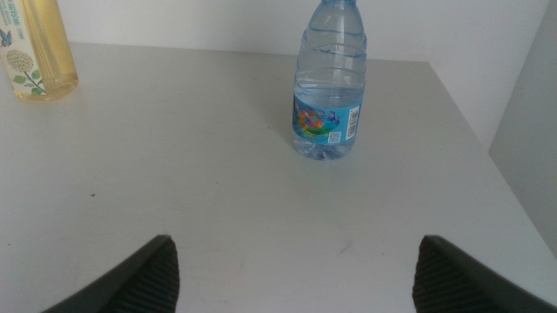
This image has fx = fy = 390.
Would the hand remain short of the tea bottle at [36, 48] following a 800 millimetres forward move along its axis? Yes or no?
no
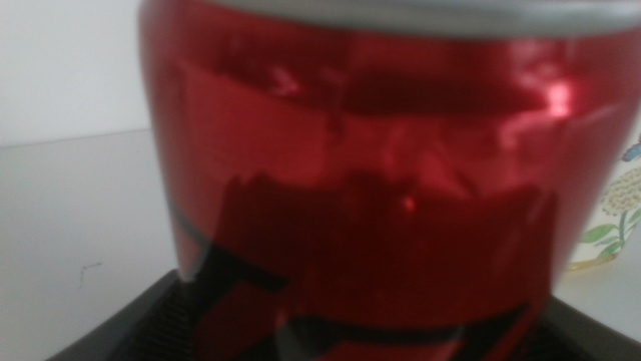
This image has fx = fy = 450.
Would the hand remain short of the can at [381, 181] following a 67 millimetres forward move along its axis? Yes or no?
yes
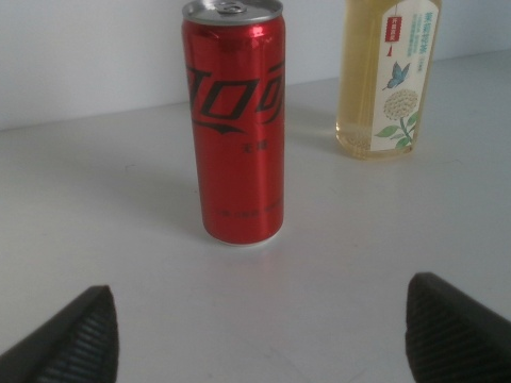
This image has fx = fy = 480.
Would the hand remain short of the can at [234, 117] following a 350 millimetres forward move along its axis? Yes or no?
no
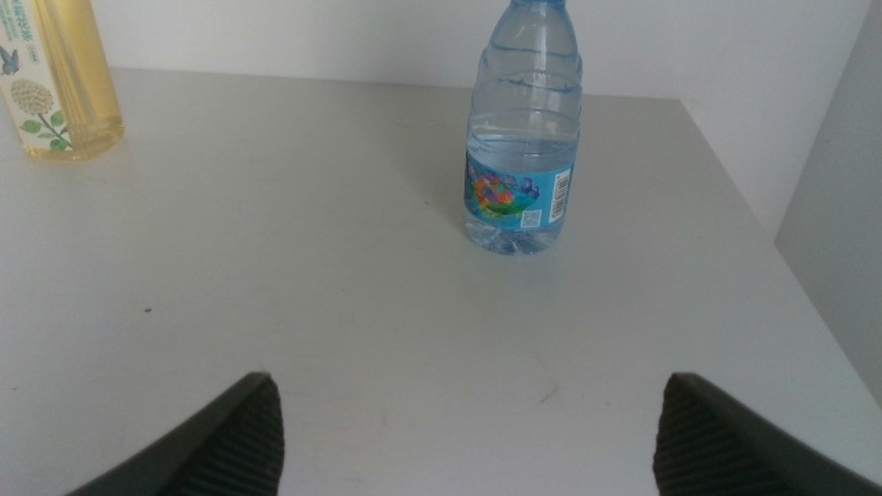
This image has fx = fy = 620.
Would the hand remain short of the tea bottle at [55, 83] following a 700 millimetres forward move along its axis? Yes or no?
no
